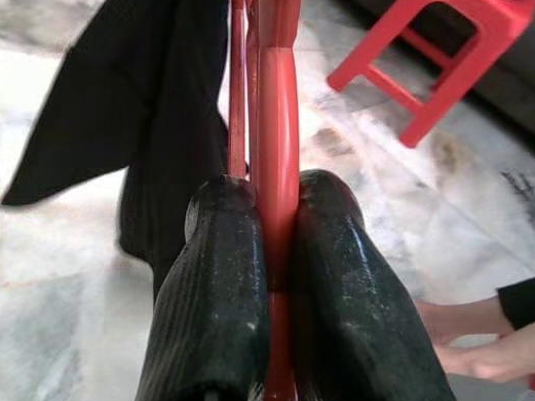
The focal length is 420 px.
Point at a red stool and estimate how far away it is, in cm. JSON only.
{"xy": [500, 18], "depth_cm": 96.3}
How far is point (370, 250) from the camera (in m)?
0.06
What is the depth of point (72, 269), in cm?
76.5
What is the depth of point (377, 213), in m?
1.09
